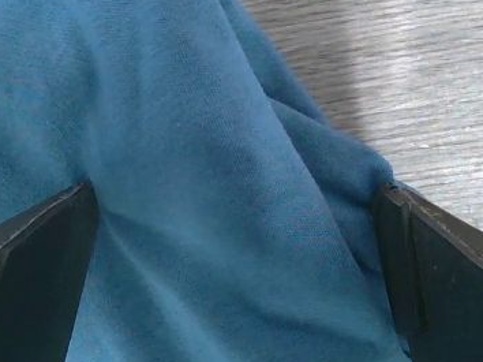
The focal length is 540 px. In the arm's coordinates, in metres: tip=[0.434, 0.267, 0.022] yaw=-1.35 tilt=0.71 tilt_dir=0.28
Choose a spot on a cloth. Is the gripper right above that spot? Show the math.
Cloth: pixel (235, 343)
Where the gripper would land: (234, 203)
Error right in the picture ≈ 0.001 m
Error up in the picture ≈ -0.037 m
Picture right, in the arm's axes = (cos(yaw), sin(yaw)) = (cos(-1.35), sin(-1.35)) = (0.219, -0.976)
Picture up, in the arm's axes = (-sin(yaw), cos(yaw)) = (0.976, 0.219)
Move = error right × picture right + error up × picture up = 0.001 × (0.219, -0.976) + (-0.037) × (0.976, 0.219) = (-0.036, -0.009) m
Goal = tip + move = (0.434, 0.267) + (-0.036, -0.009) = (0.398, 0.258) m
Distance to move = √((-0.036)² + (-0.009)²) = 0.037 m
Lined up (within 0.02 m)? 0.037 ≥ 0.02, so no
